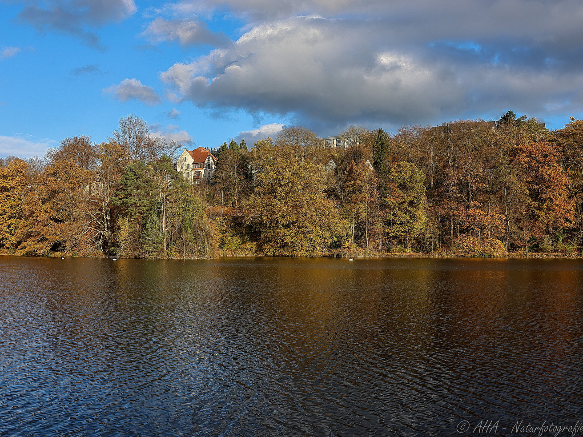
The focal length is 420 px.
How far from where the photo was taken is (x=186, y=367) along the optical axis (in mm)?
15132

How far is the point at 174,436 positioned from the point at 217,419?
131 centimetres

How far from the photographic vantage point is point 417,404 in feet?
40.3

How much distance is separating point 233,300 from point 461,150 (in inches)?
2402

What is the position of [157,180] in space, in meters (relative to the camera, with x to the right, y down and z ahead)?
(-20.54, -5.76, 63.82)

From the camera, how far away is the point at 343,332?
20032 millimetres

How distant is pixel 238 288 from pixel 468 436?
2391 centimetres

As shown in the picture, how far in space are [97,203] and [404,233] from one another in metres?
50.8

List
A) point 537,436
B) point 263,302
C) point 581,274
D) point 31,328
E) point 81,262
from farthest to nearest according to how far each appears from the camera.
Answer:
point 81,262
point 581,274
point 263,302
point 31,328
point 537,436

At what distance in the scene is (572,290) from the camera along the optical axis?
32139mm

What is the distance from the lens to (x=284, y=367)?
50.1 ft

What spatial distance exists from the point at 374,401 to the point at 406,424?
1.49 m

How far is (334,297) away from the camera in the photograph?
29.4m

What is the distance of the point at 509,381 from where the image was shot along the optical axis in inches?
558

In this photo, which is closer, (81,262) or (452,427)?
(452,427)

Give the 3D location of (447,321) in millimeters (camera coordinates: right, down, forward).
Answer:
(8114, 5390, 22266)

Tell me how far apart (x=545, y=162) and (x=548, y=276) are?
107 feet

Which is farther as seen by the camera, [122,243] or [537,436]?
[122,243]

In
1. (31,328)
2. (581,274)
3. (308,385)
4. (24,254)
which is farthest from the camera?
(24,254)

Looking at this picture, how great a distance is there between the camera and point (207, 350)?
1703 centimetres

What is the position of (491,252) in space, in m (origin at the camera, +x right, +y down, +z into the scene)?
(31.07, 5.27, 66.58)

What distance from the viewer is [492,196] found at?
67257 mm
